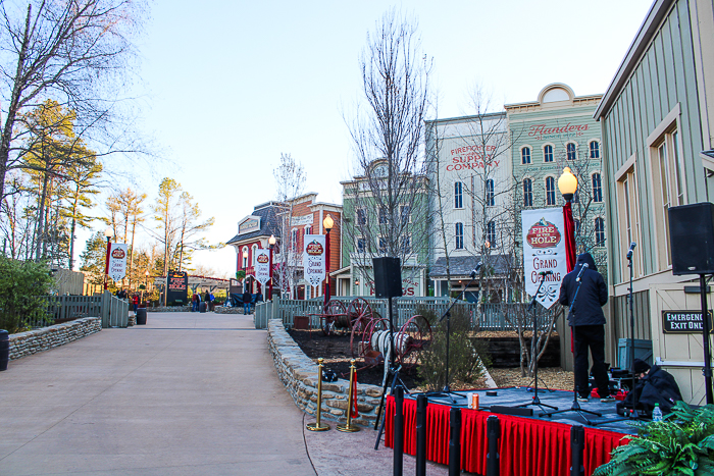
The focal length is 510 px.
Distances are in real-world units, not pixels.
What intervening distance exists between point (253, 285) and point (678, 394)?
4097 centimetres

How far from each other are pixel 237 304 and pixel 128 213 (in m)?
12.6

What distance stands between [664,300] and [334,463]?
3.79m

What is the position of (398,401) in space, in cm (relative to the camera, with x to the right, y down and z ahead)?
(39, 153, 479)

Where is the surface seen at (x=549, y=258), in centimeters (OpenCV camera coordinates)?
(316, 34, 841)

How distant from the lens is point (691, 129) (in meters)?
6.12

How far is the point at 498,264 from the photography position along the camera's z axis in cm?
2422

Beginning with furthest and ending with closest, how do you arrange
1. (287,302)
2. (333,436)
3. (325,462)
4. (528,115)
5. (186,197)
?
(186,197), (528,115), (287,302), (333,436), (325,462)

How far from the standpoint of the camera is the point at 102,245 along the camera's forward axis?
42188 mm

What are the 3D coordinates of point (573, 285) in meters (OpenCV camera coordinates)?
(2.72, 0.60, 6.42)

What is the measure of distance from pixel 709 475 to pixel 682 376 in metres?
2.47

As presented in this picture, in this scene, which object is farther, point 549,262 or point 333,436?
point 549,262

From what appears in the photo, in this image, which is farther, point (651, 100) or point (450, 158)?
point (450, 158)

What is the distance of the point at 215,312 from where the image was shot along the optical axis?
120ft

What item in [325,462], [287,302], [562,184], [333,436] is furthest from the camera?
[287,302]

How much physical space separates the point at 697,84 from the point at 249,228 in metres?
41.4

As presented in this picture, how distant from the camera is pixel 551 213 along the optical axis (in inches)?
331

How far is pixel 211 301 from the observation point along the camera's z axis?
130ft

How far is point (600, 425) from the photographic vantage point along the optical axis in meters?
4.41

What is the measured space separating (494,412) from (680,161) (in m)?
4.13

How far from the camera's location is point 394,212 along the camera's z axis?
14.7 metres

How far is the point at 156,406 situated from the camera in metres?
7.64
